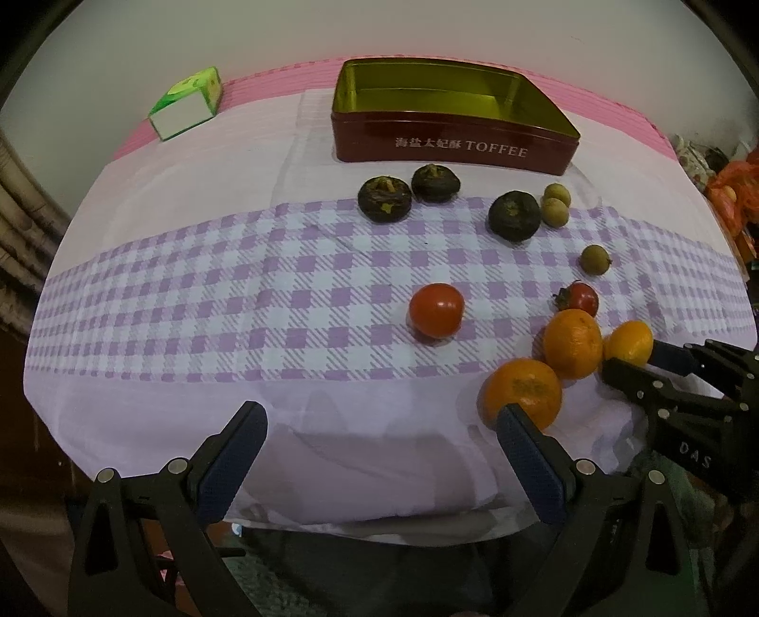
Please compare the green tissue box and the red tomato at [436, 307] and say which is nearer to the camera.
A: the green tissue box
B: the red tomato
B
What's the grasp width for the red tomato at [436, 307]?
A: 2.9 cm
B: 1.8 cm
A
What's the distance to the lilac-checked cloth at [280, 307] from the camera position?
A: 7.6 cm
B: 11.7 cm
C: 27.3 cm
D: 17.8 cm
D
